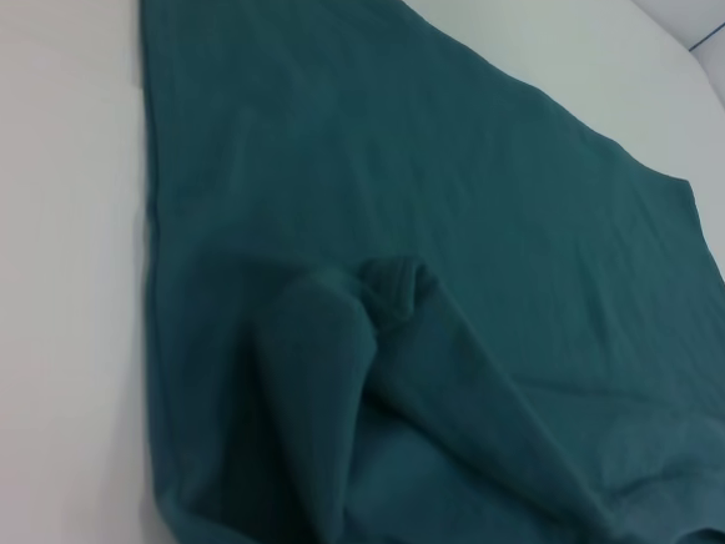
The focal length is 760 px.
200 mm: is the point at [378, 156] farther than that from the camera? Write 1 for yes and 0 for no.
1
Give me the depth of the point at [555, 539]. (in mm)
312
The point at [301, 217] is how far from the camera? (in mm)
313
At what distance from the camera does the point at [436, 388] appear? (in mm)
291
